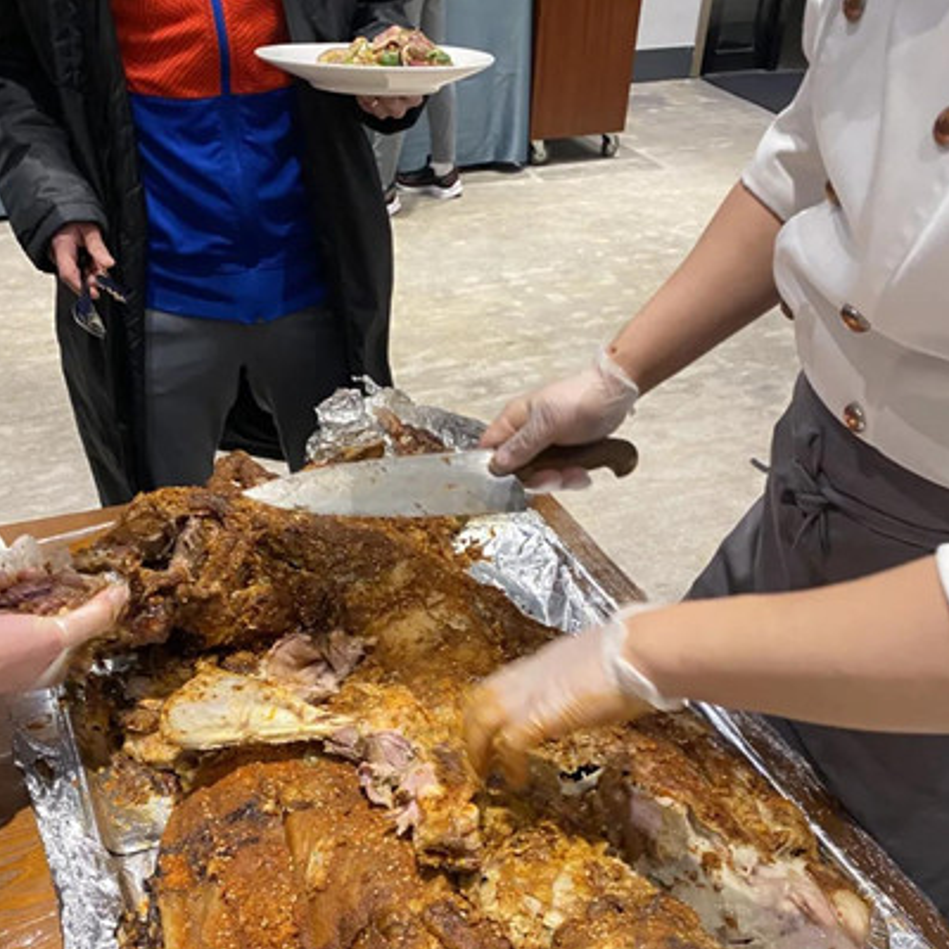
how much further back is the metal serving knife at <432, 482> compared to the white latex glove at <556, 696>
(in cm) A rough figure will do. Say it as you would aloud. thirty-one centimetres
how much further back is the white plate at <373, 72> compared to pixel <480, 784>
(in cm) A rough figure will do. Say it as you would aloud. thirty-four centimetres
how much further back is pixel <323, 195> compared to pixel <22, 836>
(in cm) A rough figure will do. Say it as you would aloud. fifty centimetres
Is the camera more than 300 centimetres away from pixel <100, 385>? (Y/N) N
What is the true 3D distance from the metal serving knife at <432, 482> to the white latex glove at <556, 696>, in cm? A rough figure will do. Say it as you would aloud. thirty-six centimetres
